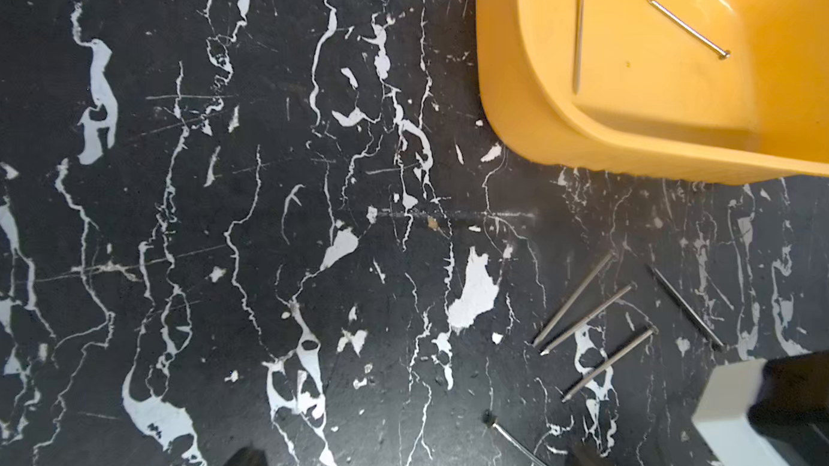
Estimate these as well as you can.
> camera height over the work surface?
approx. 19.2 centimetres
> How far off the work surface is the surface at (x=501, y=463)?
approx. 0.0 centimetres
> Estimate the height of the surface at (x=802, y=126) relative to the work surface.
approx. 3.2 centimetres
